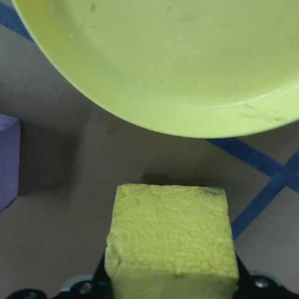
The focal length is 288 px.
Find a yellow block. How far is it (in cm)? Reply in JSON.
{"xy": [172, 236], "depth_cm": 13.9}
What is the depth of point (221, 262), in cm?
12.9
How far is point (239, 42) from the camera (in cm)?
13.9
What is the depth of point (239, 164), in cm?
17.0
